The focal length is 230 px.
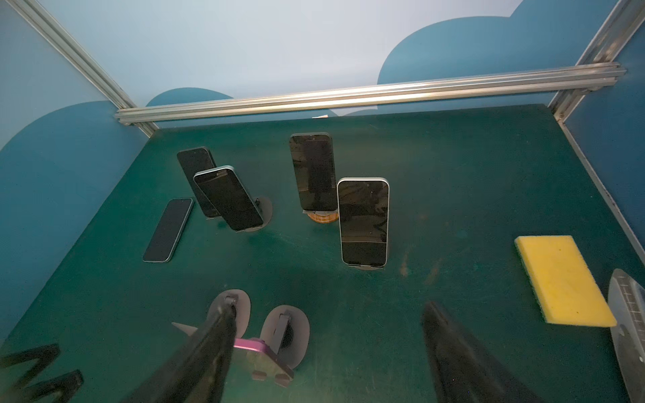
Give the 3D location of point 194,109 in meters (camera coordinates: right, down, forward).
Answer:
(-0.371, -0.198, 0.644)

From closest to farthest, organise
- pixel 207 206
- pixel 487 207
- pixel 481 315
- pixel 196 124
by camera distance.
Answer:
pixel 481 315, pixel 487 207, pixel 207 206, pixel 196 124

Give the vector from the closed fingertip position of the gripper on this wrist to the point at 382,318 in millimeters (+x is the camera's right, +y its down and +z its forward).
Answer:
(92, 148, 263)

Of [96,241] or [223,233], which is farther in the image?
[96,241]

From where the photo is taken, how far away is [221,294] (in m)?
0.425

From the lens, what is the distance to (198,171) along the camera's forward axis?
0.456 meters

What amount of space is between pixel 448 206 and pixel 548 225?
0.152m

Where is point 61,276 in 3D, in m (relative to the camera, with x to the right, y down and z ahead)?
(-0.597, 0.198, 0.516)

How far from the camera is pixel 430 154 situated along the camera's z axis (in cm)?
50.9

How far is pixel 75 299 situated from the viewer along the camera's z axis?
0.479m

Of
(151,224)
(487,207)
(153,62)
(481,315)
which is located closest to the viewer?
(481,315)

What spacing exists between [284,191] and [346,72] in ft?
1.005

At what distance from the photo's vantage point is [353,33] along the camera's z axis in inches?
19.02

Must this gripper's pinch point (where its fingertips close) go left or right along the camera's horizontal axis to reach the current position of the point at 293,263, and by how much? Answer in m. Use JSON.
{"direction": "left", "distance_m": 0.059}

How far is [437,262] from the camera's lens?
1.267ft

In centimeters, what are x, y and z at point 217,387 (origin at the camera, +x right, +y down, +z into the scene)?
(-4.1, 7.2, 8.6)

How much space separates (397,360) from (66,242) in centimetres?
78.5

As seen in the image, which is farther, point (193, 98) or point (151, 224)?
point (193, 98)

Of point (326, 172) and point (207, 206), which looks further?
point (207, 206)

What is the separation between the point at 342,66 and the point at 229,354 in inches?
22.00

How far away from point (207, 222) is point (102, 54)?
527mm

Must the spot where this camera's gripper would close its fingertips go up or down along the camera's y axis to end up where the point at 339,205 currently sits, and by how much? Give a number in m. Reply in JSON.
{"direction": "up", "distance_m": 0.023}

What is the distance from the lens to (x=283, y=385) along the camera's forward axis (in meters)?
0.331

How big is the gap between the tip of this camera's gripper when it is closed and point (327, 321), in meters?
0.318

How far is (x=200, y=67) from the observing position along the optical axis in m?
0.595

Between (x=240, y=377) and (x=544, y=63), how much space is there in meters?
0.793

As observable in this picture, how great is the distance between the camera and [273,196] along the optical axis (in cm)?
52.9
